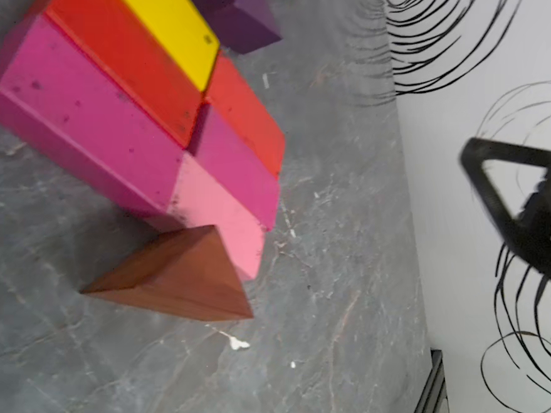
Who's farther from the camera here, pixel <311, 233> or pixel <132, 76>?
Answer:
Pixel <311, 233>
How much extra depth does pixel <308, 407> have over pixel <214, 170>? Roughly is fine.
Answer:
6 centimeters
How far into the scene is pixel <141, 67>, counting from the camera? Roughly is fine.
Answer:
17 centimeters
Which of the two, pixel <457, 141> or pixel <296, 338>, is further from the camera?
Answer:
Pixel <457, 141>
